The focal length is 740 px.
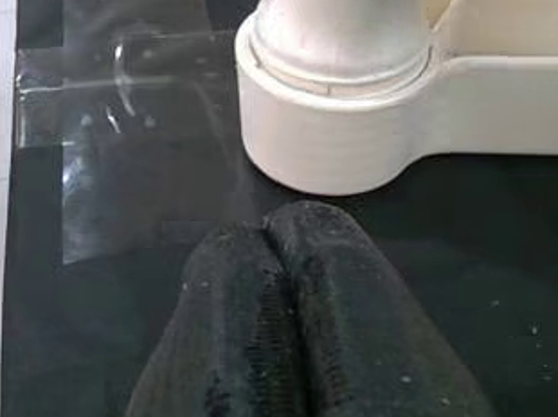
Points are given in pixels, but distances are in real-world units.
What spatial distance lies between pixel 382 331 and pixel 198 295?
20 millimetres

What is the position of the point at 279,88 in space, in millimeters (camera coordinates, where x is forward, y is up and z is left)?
(252, 41, 0)

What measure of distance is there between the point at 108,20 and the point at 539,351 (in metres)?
0.244

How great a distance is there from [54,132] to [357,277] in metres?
0.251

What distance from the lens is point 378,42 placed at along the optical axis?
0.772 feet

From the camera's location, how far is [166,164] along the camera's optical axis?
0.959 feet

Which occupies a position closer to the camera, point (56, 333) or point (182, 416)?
point (182, 416)

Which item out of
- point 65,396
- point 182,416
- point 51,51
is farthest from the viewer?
point 51,51

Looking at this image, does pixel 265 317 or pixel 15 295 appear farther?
pixel 15 295

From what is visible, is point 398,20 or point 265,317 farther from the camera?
point 398,20

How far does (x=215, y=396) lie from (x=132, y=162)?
9.34 inches

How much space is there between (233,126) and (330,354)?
0.249 metres

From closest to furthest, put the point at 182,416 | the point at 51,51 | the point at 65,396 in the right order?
the point at 182,416, the point at 65,396, the point at 51,51

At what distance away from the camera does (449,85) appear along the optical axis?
0.832 ft

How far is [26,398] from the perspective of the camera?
223mm

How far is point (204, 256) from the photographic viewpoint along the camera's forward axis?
0.087m

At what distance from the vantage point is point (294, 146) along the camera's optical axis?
0.262 m

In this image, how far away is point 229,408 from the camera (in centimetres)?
6.2

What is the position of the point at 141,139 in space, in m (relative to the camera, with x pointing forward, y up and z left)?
(0.301, 0.029, 0.058)

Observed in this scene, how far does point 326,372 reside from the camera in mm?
66

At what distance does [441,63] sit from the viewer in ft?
0.827

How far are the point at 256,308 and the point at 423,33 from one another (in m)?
0.192

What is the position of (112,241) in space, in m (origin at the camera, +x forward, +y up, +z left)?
(0.264, -0.012, 0.061)
